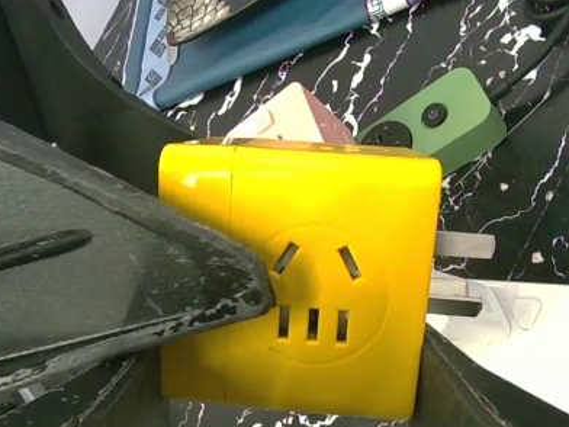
Please tell me the depth of the spot at pixel (108,169) as seen from the camera. (in mm) A rough figure will do. Spell it out.
One hundred ninety millimetres.

What's nearer the camera in this picture, the spot at pixel (32,73) or the spot at pixel (534,73)?
The spot at pixel (32,73).

whats closer to the camera the spot at pixel (250,314) or the spot at pixel (444,157)
The spot at pixel (250,314).

In this picture, how far from the camera is the spot at pixel (536,265) in mm? A rough figure will do. Spell it out.
Three hundred four millimetres.

In the actual world, the spot at pixel (144,263) is how far from the spot at pixel (534,73) in mm? A rough figure will do. Spell it out.
Three hundred fifteen millimetres.

What's the range from the camera to the spot at pixel (144,263) in mm? A rough figure will do. Spell it out.
One hundred six millimetres.

What's the distance between the spot at pixel (536,265) and the spot at pixel (108,169) in mm? A rough figure will do. Spell it out.
Two hundred thirty millimetres.

